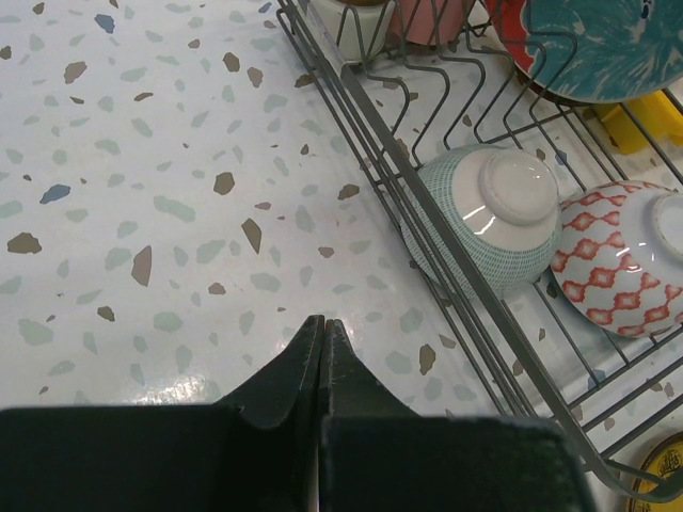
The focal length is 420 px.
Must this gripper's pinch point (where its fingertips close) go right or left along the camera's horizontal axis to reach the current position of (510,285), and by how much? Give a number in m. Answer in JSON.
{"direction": "right", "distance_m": 0.109}

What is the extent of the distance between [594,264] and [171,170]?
29.5cm

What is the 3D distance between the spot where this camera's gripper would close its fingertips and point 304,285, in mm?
139

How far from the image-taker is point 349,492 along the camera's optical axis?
0.030 metres

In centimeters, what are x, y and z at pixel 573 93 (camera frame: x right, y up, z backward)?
(18.0, 13.3, -32.9)

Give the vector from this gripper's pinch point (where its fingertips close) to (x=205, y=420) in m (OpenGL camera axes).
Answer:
(-0.003, 0.011, 0.115)

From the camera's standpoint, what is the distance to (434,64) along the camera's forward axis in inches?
14.79

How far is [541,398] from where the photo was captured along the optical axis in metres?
0.285

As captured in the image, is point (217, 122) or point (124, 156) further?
point (217, 122)

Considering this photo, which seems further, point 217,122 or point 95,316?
point 217,122

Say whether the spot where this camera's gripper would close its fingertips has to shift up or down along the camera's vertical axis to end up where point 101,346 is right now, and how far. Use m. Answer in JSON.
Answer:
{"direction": "down", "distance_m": 0.028}

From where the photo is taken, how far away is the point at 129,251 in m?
0.272

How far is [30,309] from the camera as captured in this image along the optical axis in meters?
0.250

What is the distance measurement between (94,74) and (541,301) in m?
0.380

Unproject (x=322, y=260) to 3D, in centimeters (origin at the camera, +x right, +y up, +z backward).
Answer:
(-1.8, -0.1, -29.3)

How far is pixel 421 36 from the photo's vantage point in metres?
0.339

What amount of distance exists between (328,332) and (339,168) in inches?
8.42

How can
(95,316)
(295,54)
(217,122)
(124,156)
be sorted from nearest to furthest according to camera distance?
(95,316), (124,156), (217,122), (295,54)

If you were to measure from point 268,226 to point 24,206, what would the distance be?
6.26 inches

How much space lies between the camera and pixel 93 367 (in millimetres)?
245

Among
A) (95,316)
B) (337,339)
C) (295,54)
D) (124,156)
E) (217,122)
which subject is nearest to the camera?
(337,339)

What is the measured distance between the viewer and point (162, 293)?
0.875ft

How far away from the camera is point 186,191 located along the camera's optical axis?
293mm

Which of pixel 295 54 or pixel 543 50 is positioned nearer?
pixel 543 50

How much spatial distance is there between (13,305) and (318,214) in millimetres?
199

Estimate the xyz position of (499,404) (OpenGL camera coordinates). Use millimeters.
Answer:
(102, -98, -278)

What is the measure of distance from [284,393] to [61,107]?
1.056 feet
